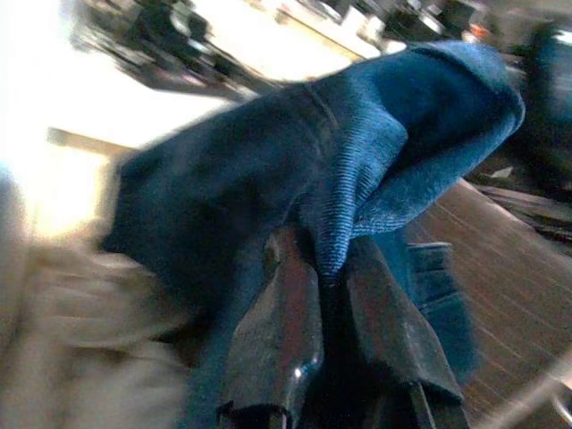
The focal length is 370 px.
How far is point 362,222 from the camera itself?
88 millimetres

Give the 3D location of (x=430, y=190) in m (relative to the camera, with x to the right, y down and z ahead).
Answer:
(0.039, -0.007, 0.100)

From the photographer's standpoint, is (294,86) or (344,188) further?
(294,86)

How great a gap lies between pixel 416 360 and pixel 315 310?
0.70 inches

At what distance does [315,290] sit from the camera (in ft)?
0.217

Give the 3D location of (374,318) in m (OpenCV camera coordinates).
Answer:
(0.015, 0.018, 0.062)

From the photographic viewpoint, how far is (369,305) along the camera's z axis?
64 mm

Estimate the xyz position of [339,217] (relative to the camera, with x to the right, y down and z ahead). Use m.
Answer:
(0.010, 0.000, 0.074)

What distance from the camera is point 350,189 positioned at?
0.077m

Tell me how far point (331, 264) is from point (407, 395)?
27 mm

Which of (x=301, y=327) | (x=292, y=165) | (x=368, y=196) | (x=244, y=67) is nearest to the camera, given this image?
(x=301, y=327)

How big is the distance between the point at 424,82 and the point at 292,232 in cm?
6.2

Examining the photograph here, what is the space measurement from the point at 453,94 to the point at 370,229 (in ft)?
0.154

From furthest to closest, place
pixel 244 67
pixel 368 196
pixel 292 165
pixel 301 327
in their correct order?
1. pixel 244 67
2. pixel 292 165
3. pixel 368 196
4. pixel 301 327

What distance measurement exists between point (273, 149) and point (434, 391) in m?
0.096

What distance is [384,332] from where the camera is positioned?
0.060 meters

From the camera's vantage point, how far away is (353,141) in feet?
0.280

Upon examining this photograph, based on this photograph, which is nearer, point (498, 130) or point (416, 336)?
point (416, 336)

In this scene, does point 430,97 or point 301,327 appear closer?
point 301,327

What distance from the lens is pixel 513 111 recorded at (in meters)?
0.097

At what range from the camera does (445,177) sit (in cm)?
10.1

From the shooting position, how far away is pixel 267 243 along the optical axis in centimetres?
7.9
